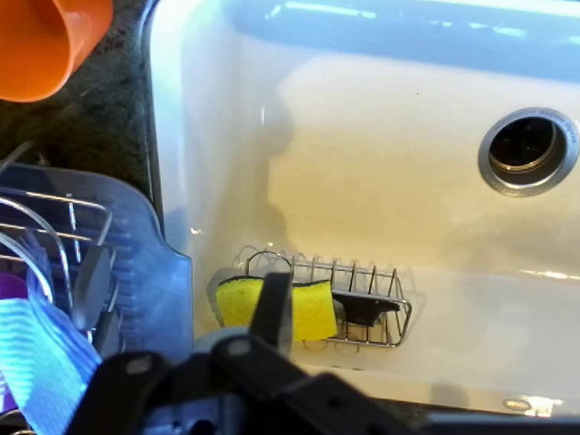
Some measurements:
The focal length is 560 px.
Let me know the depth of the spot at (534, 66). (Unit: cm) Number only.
56.9
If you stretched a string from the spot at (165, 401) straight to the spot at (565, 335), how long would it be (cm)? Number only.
66.3
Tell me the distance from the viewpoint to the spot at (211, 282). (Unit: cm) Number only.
59.2
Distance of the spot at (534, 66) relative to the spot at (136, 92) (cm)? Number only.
40.6
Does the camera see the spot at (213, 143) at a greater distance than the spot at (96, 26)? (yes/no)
yes
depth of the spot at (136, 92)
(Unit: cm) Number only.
40.1
